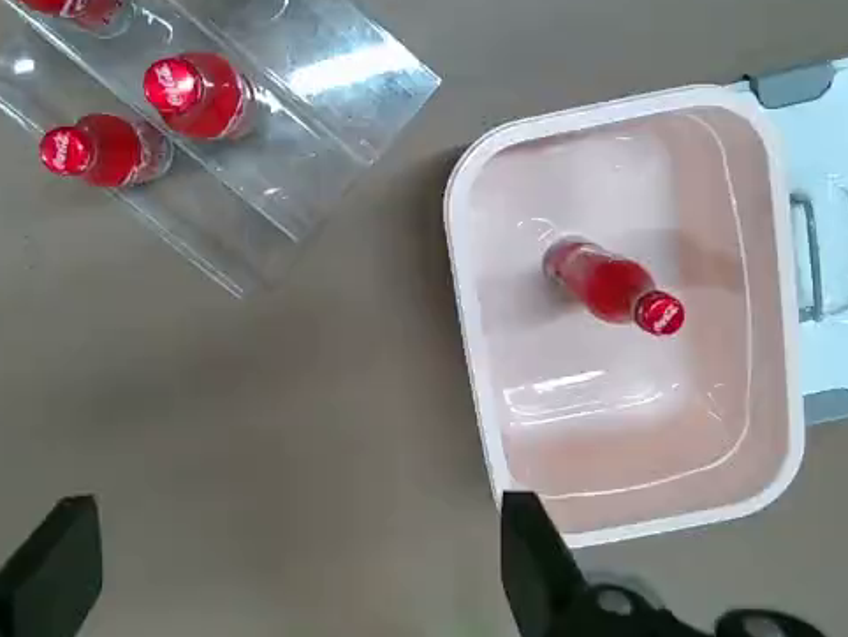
In this image, the Coca-Cola bottle at pixel (203,99) sits on the gripper's left.
Moving straight along its axis, the tool tip reaches the level of the Coca-Cola bottle at pixel (203,99) after 0.20 metres.
In the gripper frame, the vertical correction needed to align with the Coca-Cola bottle at pixel (203,99) is 0.11 metres up.
